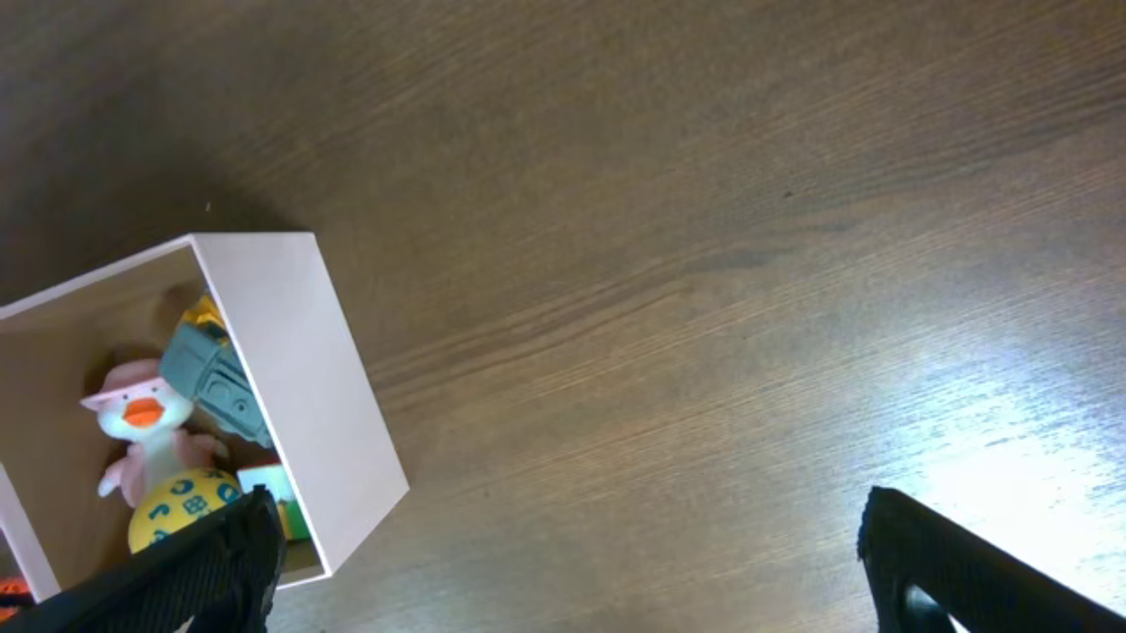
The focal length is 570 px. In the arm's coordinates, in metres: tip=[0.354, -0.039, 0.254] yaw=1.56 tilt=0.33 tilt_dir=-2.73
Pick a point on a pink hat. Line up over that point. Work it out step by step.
Pink hat: pixel (138, 371)
Spot straight below the gripper: (619, 318)
Error right in the picture ≈ -0.308 m
Error up in the picture ≈ -0.038 m
Picture right, in the arm's axes = (cos(yaw), sin(yaw)) = (cos(1.56), sin(1.56)) = (0.011, 1.000)
Picture up, in the arm's axes = (-sin(yaw), cos(yaw)) = (-1.000, 0.011)
Move = error right × picture right + error up × picture up = -0.308 × (0.011, 1.000) + (-0.038) × (-1.000, 0.011) = (0.035, -0.308) m
New position = tip + move = (0.354, -0.039) + (0.035, -0.308) = (0.389, -0.347) m
Distance to move = √(0.035² + (-0.308)²) = 0.310 m
Already lined up (within 0.02 m)? 0.310 ≥ 0.02, so no
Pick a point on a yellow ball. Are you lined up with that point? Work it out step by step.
Yellow ball: pixel (201, 489)
Spot straight below the gripper: (619, 318)
Error right in the picture ≈ -0.241 m
Error up in the picture ≈ -0.100 m
Picture right, in the arm's axes = (cos(yaw), sin(yaw)) = (cos(1.56), sin(1.56)) = (0.011, 1.000)
Picture up, in the arm's axes = (-sin(yaw), cos(yaw)) = (-1.000, 0.011)
Move = error right × picture right + error up × picture up = -0.241 × (0.011, 1.000) + (-0.100) × (-1.000, 0.011) = (0.097, -0.242) m
New position = tip + move = (0.354, -0.039) + (0.097, -0.242) = (0.451, -0.281) m
Distance to move = √(0.097² + (-0.242)²) = 0.261 m
Lined up (within 0.02 m)? 0.261 ≥ 0.02, so no
